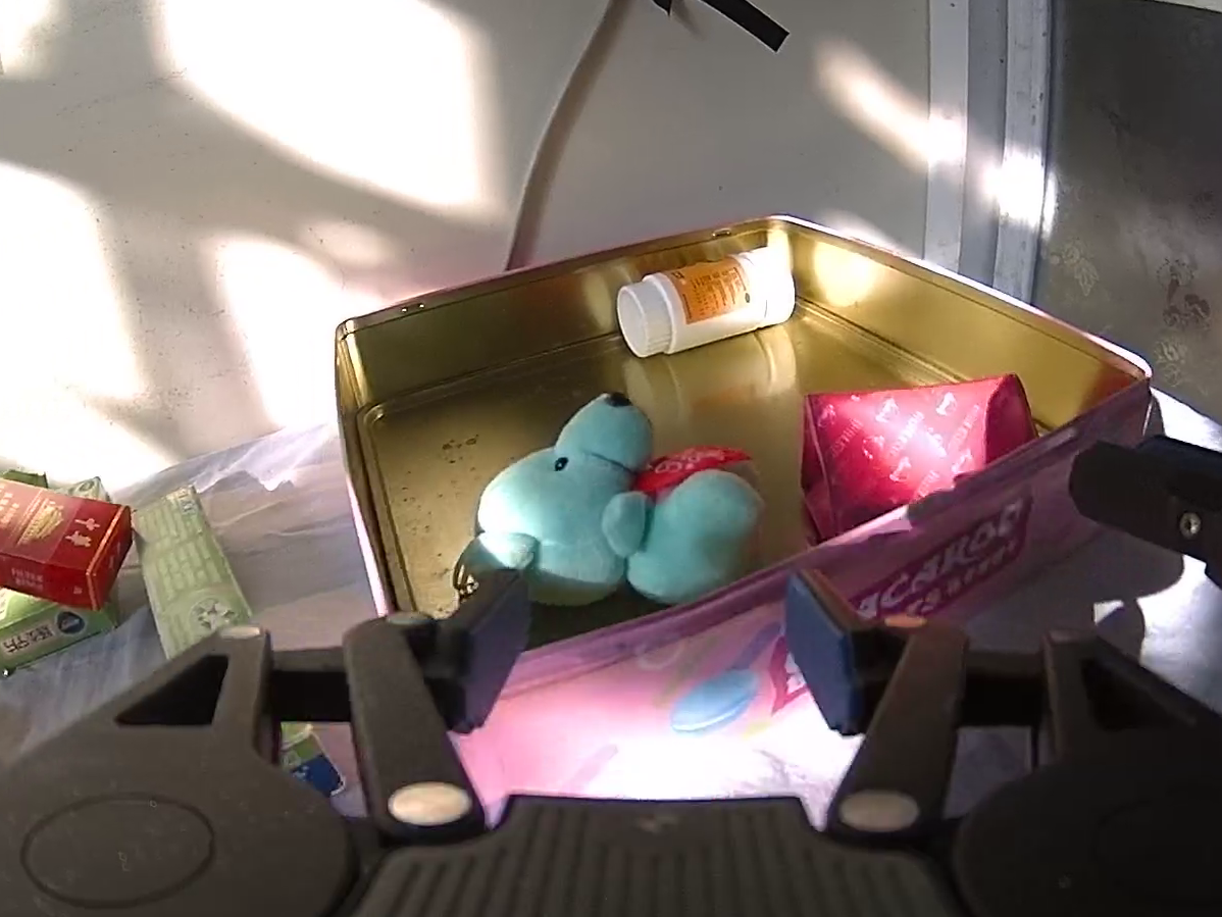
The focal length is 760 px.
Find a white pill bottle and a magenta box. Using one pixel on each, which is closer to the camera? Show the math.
White pill bottle: at (709, 298), depth ≈ 46.4 cm
Magenta box: at (898, 456), depth ≈ 29.0 cm
Compare the depths: 29.0 < 46.4
Answer: magenta box
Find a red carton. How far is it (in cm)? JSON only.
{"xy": [41, 545], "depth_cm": 25.6}
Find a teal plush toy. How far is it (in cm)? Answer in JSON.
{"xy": [602, 507], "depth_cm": 25.7}
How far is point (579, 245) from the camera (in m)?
0.506
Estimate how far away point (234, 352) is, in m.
0.429
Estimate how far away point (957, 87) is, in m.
0.546
